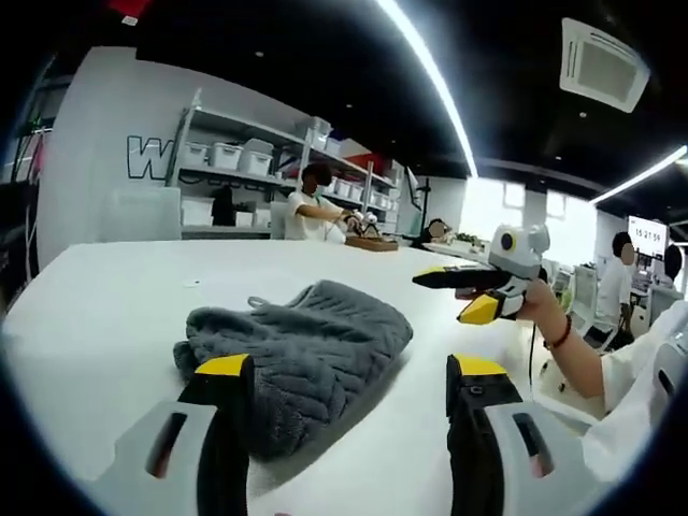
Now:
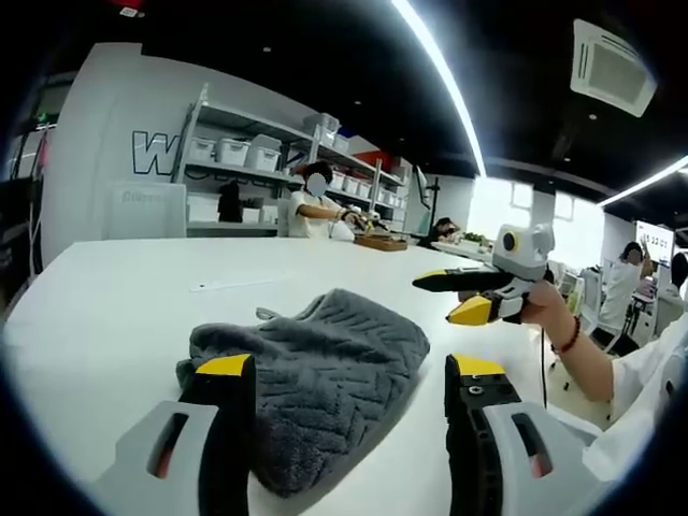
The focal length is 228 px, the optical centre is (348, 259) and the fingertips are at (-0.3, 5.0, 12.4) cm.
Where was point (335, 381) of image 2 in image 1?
[318, 354]
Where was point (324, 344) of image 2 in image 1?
[310, 326]
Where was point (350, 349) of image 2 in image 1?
[334, 330]
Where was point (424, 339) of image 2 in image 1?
[406, 324]
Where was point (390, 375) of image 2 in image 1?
[371, 353]
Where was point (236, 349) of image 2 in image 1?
[229, 330]
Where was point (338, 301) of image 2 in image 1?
[324, 290]
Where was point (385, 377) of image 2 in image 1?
[366, 354]
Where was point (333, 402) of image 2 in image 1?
[315, 372]
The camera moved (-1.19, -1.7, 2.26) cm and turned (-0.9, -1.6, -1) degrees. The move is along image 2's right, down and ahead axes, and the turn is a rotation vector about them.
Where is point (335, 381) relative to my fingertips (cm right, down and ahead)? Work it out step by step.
In image 1: (318, 354)
Lens distortion: too large to triangulate
Estimated depth ≈ 16.2 cm
Right of the camera ≈ -1.0 cm
Down from the camera ≈ 9.7 cm
Offset = (right, down, depth) - fingertips = (-1.0, 9.7, 16.2) - (-0.3, 5.0, 12.4) = (-0.7, 4.7, 3.8) cm
Would closing now pinch that exact spot? no
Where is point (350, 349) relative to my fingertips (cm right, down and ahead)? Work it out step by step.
In image 1: (334, 330)
Lens distortion: too large to triangulate
Estimated depth ≈ 20.7 cm
Right of the camera ≈ 0.2 cm
Down from the camera ≈ 8.7 cm
Offset = (right, down, depth) - fingertips = (0.2, 8.7, 20.7) - (-0.3, 5.0, 12.4) = (0.5, 3.7, 8.3) cm
Would closing now pinch that exact spot? no
